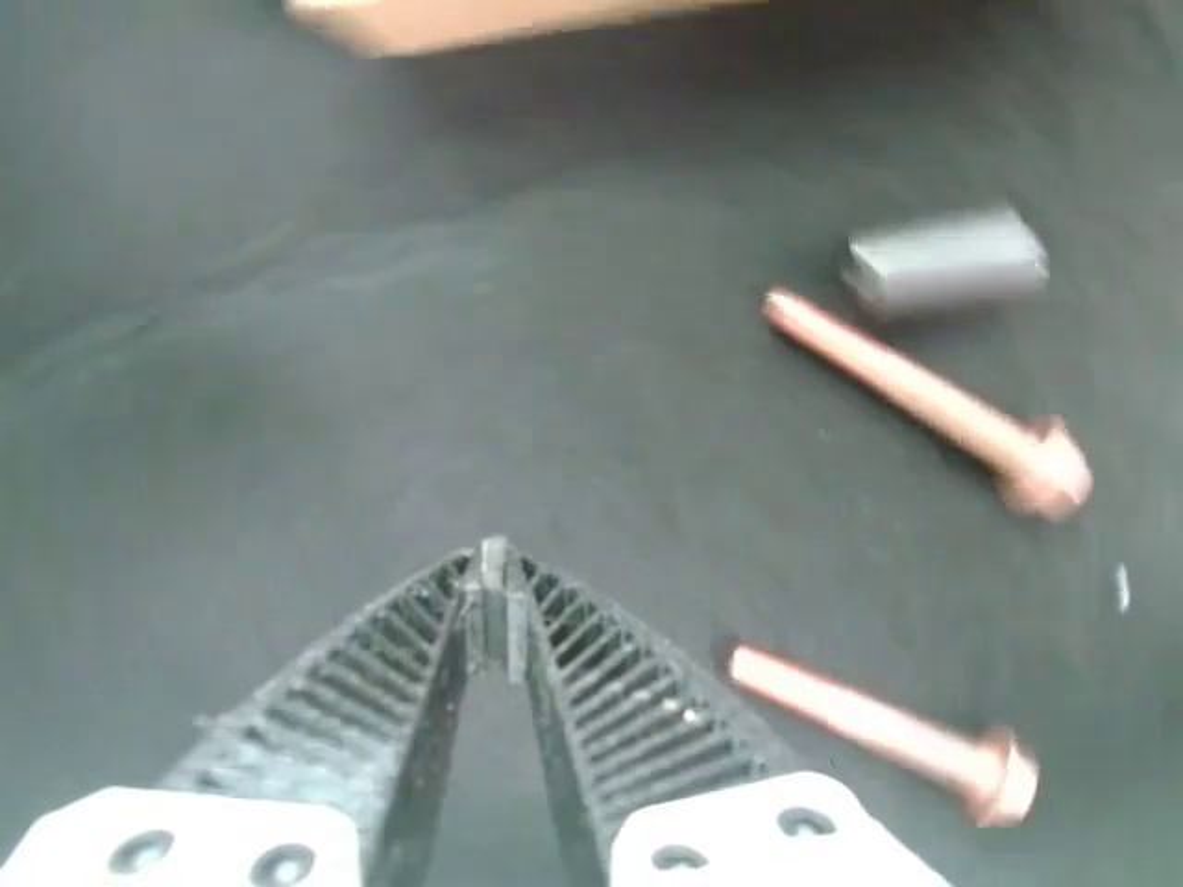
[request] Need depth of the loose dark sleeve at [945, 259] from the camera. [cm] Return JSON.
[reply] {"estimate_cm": 19}
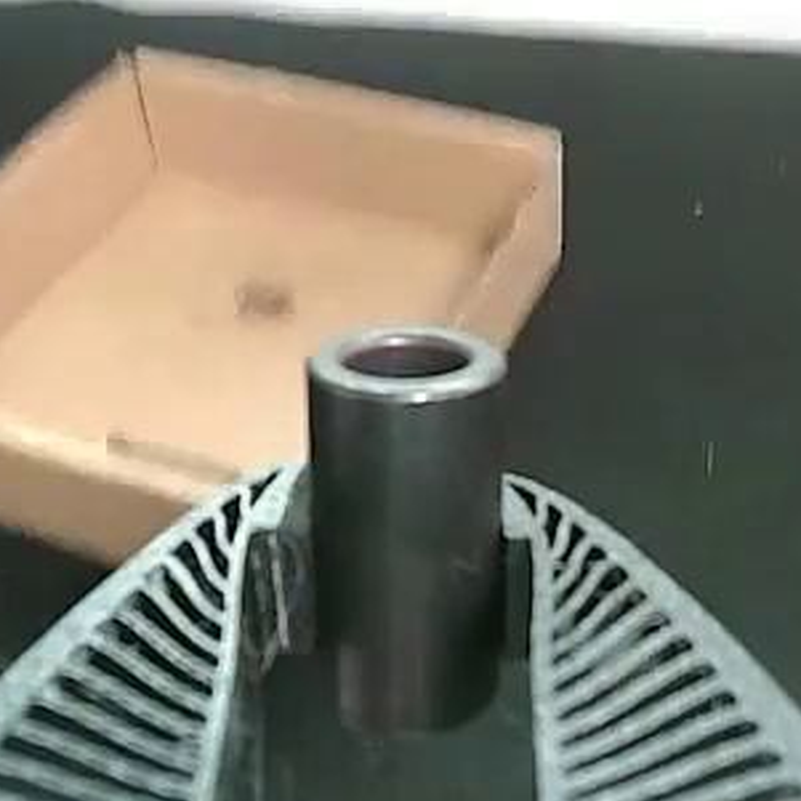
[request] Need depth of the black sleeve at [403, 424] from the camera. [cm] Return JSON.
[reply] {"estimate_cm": 11}
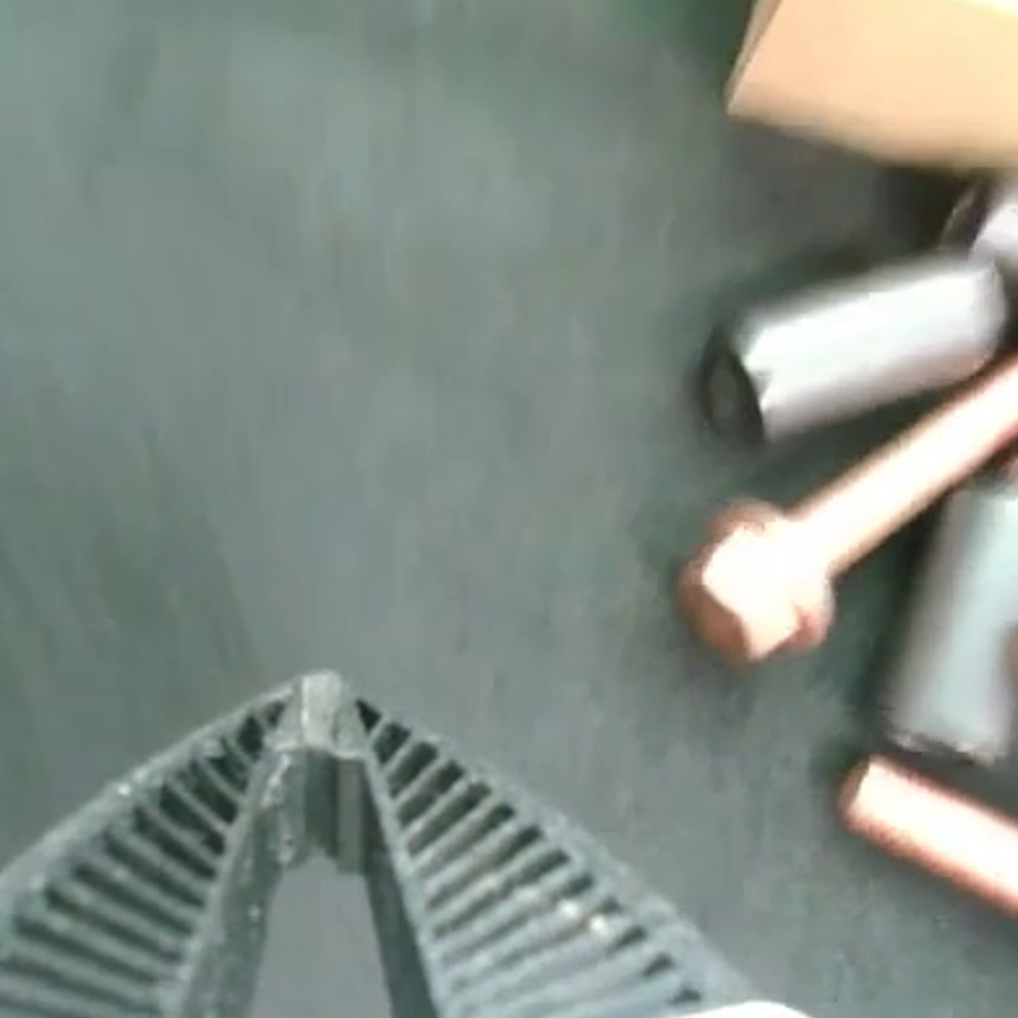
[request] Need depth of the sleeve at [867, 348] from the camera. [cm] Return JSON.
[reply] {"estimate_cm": 16}
